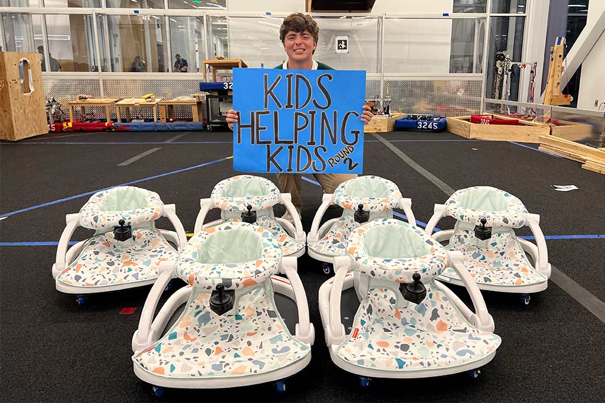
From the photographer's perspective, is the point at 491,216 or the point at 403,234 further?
the point at 491,216

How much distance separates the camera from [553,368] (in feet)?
5.50

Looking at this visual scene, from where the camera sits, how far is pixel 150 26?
388 inches

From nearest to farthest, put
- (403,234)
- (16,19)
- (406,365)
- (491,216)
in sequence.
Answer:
(406,365)
(403,234)
(491,216)
(16,19)

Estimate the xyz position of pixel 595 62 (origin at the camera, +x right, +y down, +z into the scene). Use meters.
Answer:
(5.29, -2.52, 8.47)

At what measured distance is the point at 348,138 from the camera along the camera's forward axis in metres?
2.92

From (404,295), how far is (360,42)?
29.2 feet

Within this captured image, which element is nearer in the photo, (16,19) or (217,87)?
(217,87)

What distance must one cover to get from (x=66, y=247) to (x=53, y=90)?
8.63m

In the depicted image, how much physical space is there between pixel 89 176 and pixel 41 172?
0.63 metres

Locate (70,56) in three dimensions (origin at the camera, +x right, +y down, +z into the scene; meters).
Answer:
(-4.93, -3.09, 9.96)

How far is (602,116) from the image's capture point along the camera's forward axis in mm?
5305

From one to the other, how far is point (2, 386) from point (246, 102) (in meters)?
1.91

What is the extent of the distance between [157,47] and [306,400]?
32.0ft

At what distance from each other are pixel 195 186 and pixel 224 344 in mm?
2905

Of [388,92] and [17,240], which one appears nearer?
[17,240]

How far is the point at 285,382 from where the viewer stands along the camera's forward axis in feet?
5.26

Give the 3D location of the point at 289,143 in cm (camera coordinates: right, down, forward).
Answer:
(-8, -36, 290)

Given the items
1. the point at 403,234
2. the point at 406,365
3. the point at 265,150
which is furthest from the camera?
the point at 265,150

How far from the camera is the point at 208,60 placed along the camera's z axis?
8977 mm

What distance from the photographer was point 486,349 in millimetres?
1578

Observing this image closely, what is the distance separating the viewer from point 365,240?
73.0 inches

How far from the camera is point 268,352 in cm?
156
